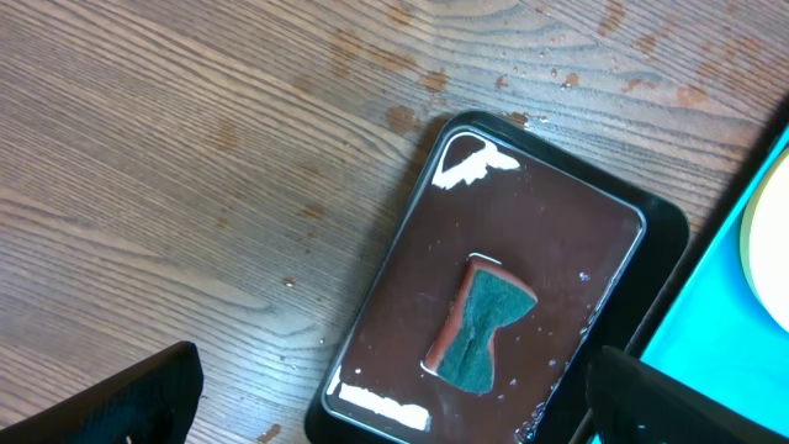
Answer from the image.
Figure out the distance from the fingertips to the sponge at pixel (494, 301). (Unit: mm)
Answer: 208mm.
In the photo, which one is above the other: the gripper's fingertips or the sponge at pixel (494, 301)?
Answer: The sponge at pixel (494, 301).
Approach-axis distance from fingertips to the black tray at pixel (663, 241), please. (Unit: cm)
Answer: 18.3cm.
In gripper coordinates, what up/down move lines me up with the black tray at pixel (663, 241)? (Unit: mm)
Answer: 67mm down.
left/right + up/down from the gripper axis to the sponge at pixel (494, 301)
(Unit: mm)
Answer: 72mm right; 106mm down.
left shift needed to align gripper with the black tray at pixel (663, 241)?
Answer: No.
